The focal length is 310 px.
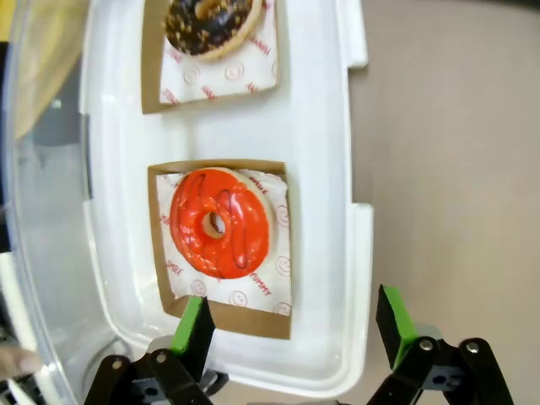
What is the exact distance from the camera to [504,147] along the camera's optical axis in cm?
18.5

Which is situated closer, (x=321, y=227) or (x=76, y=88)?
(x=321, y=227)

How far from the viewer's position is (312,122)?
0.233 meters

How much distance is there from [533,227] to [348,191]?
0.166m

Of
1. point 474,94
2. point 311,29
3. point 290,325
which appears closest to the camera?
point 474,94

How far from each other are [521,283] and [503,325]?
0.042 meters

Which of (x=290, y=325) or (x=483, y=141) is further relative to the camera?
(x=290, y=325)

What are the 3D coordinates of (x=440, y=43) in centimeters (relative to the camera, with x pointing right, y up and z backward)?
(13.5, 12.9, -19.0)

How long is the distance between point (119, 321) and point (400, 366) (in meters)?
0.357

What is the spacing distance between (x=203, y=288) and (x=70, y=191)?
189 millimetres

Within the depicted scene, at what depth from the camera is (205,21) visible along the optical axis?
0.730 feet

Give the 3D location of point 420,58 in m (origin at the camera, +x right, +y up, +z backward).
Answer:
(0.117, 0.115, -0.198)

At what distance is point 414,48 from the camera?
19.8 cm

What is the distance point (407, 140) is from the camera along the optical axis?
0.213 m

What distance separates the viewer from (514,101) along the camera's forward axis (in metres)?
0.176

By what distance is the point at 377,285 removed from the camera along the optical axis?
237 mm

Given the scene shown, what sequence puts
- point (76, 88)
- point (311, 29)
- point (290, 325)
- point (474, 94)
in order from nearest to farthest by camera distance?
point (474, 94) → point (311, 29) → point (290, 325) → point (76, 88)

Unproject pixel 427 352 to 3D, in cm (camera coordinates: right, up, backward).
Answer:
(5.2, -4.8, -8.5)

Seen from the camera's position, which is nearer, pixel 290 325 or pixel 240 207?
pixel 240 207

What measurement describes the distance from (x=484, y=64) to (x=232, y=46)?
0.206 metres

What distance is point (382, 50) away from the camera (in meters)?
0.208

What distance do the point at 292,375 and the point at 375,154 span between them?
210 millimetres

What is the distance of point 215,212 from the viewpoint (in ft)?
0.766
